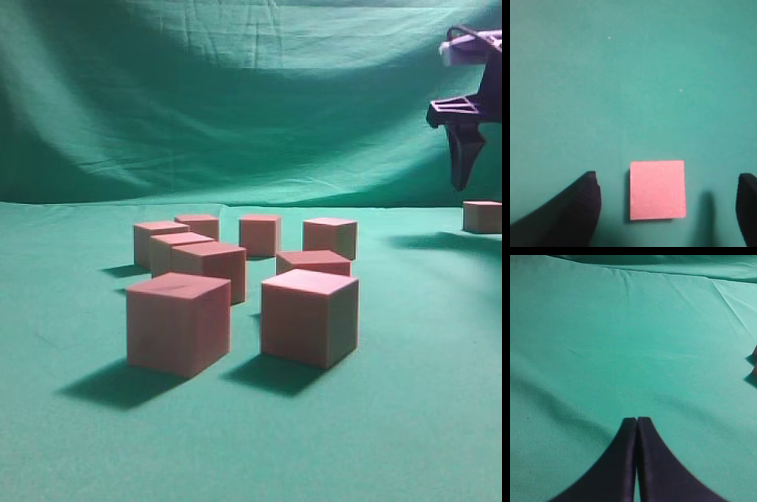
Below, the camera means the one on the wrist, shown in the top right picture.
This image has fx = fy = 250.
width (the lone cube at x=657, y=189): 3.2 centimeters
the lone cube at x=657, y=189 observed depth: 14.5 centimeters
